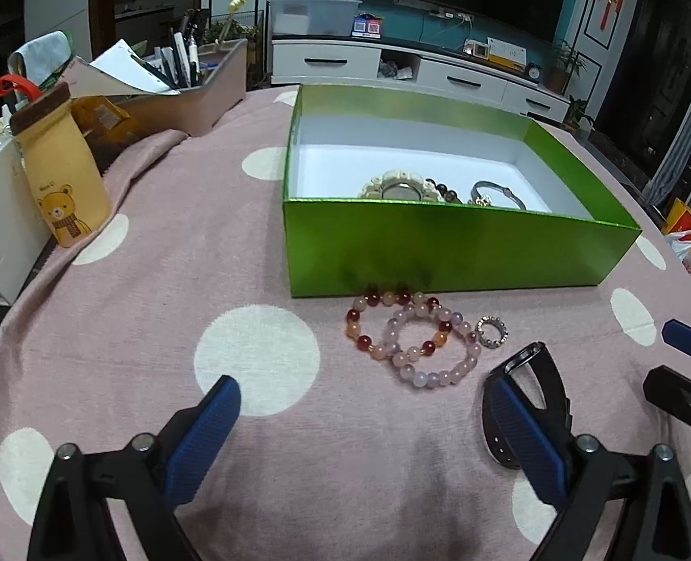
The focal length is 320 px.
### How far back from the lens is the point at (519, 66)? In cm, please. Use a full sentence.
Looking through the camera, the point at (519, 66) is about 159.5 centimeters away.

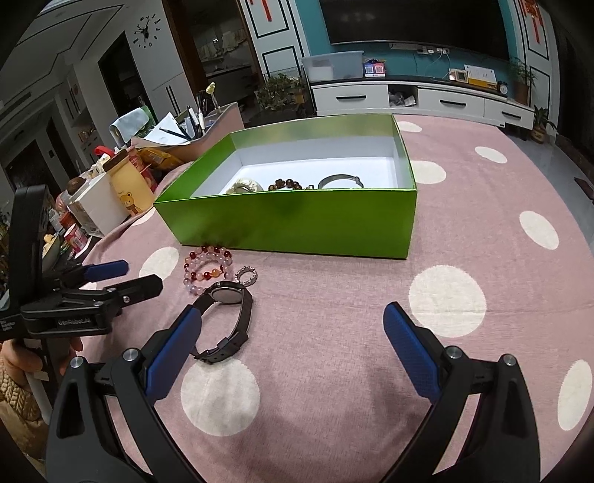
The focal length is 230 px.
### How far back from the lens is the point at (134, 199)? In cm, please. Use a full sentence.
Looking through the camera, the point at (134, 199) is about 37.5 centimeters away.

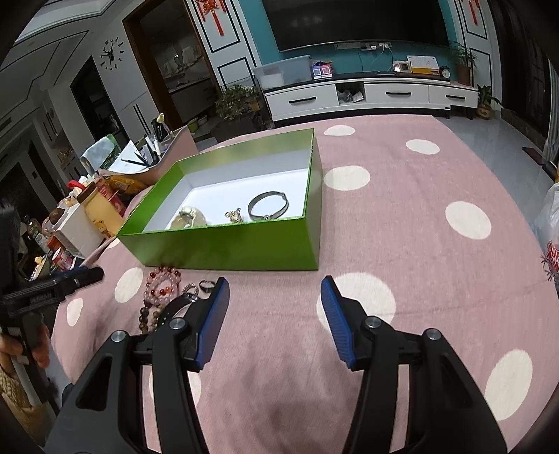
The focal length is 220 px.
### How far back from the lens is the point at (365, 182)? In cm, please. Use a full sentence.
Looking through the camera, the point at (365, 182) is about 29.1 centimeters away.

